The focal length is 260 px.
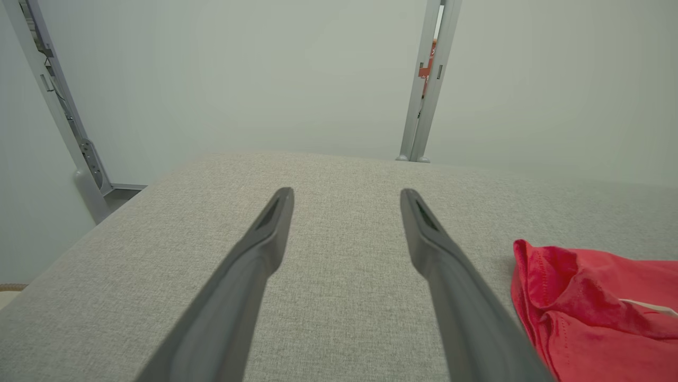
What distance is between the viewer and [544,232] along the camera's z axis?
11.72 inches

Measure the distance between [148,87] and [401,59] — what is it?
699 millimetres

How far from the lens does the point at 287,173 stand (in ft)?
1.285

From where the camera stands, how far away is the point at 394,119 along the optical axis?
0.740 meters

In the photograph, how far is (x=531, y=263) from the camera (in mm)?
219

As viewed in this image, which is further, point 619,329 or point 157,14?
point 157,14

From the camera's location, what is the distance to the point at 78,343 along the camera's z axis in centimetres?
17.6

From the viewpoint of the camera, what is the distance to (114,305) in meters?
0.203

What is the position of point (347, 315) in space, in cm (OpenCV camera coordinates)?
(0.6, 10.6, 20.3)

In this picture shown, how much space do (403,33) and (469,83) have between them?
0.219 m

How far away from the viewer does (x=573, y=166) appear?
794 millimetres

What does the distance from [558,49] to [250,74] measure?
2.606 ft

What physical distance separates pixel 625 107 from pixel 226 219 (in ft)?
3.468

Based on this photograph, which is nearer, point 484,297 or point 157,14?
point 484,297

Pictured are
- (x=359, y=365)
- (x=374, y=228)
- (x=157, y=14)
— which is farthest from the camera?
(x=157, y=14)

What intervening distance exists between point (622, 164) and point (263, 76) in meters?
1.133

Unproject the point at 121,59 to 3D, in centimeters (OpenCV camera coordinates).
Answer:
(-58.7, -32.7, 66.7)

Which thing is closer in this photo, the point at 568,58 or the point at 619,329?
the point at 619,329

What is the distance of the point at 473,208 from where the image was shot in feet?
1.086

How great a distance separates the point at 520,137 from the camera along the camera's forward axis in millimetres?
753

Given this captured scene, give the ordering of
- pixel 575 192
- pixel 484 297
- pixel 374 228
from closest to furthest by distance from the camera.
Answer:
pixel 484 297, pixel 374 228, pixel 575 192

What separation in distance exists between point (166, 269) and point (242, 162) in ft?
0.736

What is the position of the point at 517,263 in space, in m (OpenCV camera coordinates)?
(0.163, 0.076, 0.235)
